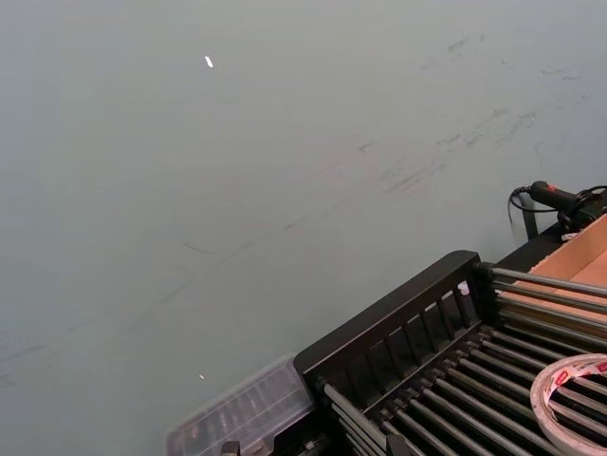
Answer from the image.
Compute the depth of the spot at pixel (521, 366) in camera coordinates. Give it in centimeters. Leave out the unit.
36.4
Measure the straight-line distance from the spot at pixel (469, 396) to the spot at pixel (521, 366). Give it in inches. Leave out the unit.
2.3
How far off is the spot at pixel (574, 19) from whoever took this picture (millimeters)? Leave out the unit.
569
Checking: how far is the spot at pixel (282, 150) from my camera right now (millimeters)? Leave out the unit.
437
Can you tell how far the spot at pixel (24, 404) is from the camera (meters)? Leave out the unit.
0.419
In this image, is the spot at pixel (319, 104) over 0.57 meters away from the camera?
no
